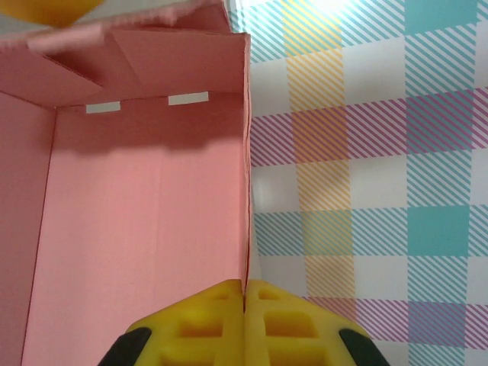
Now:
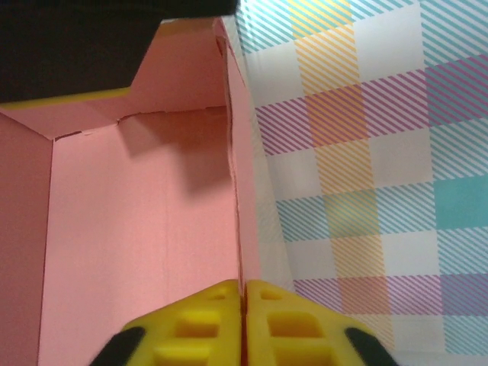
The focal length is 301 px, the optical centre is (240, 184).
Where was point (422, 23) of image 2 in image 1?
[406, 55]
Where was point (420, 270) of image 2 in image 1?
[389, 294]
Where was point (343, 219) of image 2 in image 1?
[318, 238]
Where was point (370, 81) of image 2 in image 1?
[355, 105]
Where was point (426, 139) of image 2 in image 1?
[403, 165]
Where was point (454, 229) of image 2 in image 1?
[424, 256]
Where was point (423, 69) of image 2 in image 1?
[404, 98]
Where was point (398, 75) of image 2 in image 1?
[381, 101]
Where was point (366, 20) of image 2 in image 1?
[355, 46]
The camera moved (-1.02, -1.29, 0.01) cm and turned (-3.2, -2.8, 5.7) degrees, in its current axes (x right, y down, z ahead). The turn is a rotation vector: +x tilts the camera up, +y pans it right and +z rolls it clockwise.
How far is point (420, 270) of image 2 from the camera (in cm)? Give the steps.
In image 1: (389, 294)
Lens distortion: small
Without the rotation = (389, 294) rotated by (3.2, 2.8, -5.7) degrees = (415, 262)
Shift in y = 262 - 270 = -8 px, too small to triangulate
Depth by eye ~ 53.0 cm
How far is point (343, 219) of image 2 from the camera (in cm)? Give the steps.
In image 1: (318, 238)
Lens distortion: small
Without the rotation = (318, 238) rotated by (3.2, 2.8, -5.7) degrees = (337, 213)
Shift in x = 337 - 343 = -6 px, too small to triangulate
Depth by eye ~ 54.0 cm
